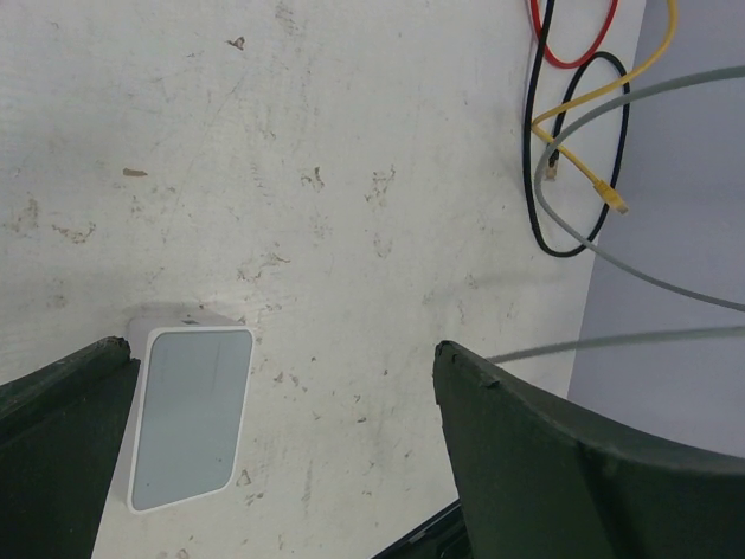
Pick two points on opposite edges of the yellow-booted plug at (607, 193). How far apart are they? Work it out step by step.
Physical size ≈ 4.5 cm
Opposite edges: (595, 181), (626, 212)
Size in the image = √((626 - 595)² + (212 - 181)²) = 44 px
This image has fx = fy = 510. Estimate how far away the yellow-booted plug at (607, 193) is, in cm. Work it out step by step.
Distance from the camera = focal length · physical size / size in the image = 510 · 4.5 / 44 = 52.2 cm
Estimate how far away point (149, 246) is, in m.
0.266
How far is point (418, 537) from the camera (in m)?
0.544
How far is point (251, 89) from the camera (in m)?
0.288
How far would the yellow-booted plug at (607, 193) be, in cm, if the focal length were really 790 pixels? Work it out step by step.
Distance from the camera = focal length · physical size / size in the image = 790 · 4.5 / 44 = 80.8 cm
